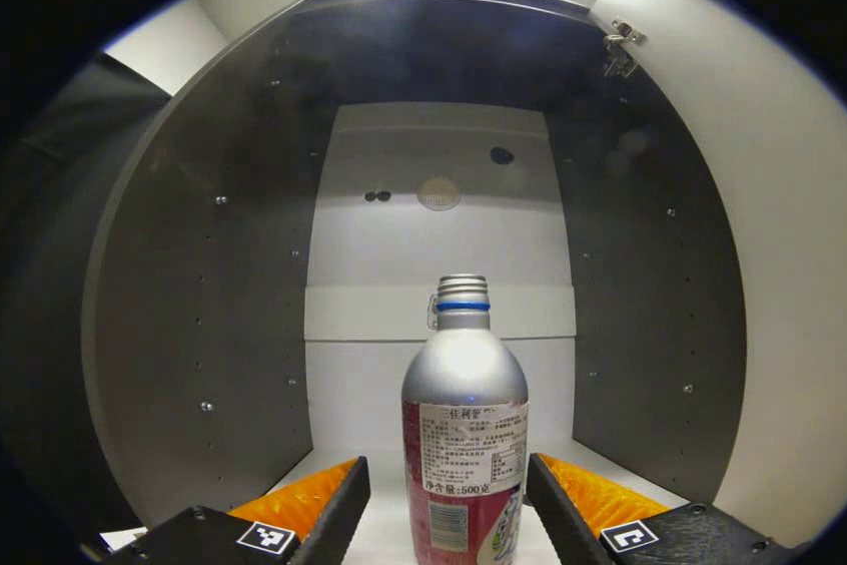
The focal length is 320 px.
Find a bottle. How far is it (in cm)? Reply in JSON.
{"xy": [465, 393], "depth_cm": 13.1}
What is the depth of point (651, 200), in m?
0.221
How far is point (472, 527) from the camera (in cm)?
12.5
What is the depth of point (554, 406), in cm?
39.2
